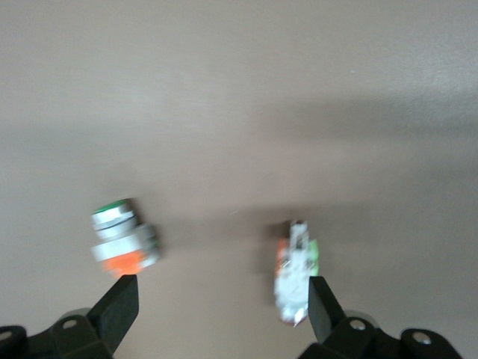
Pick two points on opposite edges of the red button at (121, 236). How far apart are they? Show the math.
Real size ≈ 6.3 cm
Opposite edges: (105, 206), (140, 269)
Apparent size = √((140 − 105)² + (269 − 206)²) = 72 px
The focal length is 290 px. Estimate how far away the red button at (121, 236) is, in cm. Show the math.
Depth = focal length × real size / apparent size = 290 × 6.3 / 72 = 25.4 cm
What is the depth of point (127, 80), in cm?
23.7
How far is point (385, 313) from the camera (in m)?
0.265
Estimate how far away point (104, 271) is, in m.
0.287
